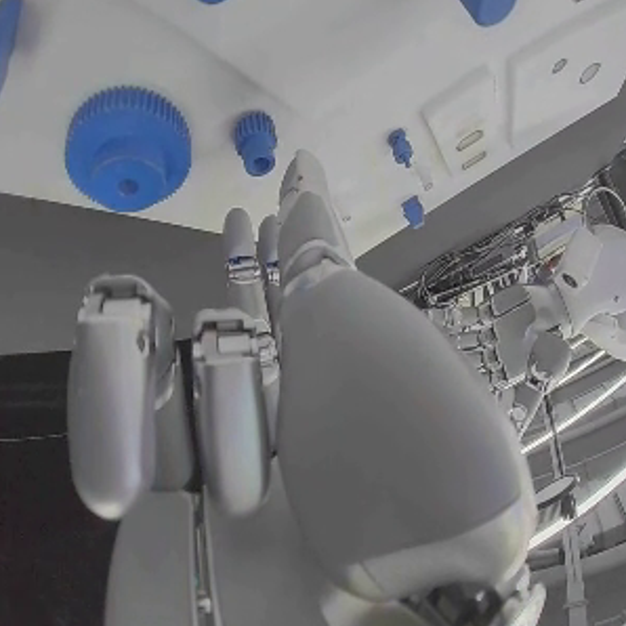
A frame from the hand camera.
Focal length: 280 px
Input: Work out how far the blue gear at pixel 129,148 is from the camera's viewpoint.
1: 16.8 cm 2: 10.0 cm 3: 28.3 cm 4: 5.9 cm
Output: 2
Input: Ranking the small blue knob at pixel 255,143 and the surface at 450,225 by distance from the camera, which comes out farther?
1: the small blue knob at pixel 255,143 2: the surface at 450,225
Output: 2
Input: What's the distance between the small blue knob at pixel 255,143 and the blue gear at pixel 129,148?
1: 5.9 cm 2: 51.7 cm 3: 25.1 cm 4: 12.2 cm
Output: 1
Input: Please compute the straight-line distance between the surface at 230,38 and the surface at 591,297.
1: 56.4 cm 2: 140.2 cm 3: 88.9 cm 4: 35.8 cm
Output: 4
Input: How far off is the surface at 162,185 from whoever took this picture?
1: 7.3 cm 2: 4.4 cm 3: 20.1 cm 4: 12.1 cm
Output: 4
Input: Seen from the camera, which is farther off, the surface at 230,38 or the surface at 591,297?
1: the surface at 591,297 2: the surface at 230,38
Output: 1
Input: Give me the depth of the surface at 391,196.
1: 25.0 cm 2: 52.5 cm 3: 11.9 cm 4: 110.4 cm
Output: 1
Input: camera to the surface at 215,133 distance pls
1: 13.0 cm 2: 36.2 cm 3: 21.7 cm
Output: 1
